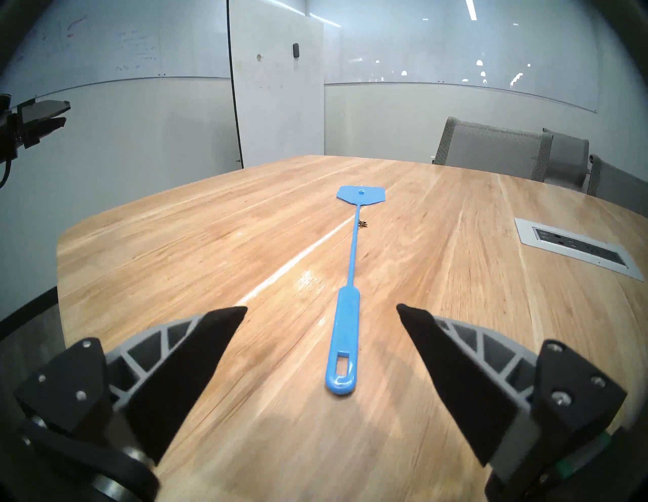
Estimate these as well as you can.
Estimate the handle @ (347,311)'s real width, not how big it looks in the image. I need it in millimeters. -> 21 mm.
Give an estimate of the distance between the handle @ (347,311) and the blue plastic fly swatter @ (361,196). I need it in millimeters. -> 351 mm.
